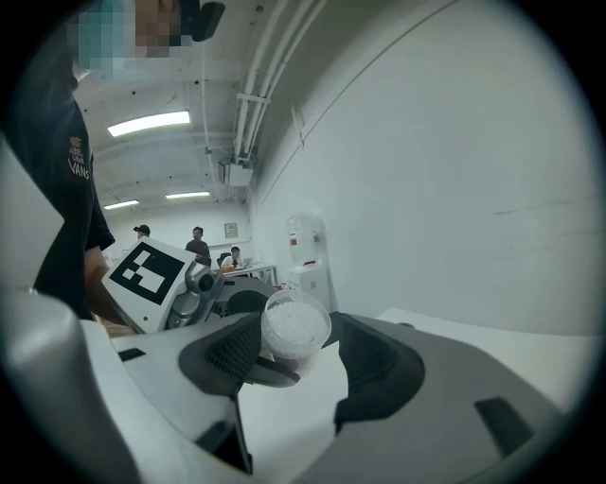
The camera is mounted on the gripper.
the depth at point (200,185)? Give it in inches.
about 135.7 in
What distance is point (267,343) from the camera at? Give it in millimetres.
about 107 mm
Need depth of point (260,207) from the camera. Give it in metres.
about 3.061 m
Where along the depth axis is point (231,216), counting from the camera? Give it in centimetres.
about 465.9 cm
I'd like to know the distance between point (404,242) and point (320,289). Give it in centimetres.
about 76.0 cm
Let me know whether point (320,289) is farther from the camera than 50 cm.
yes
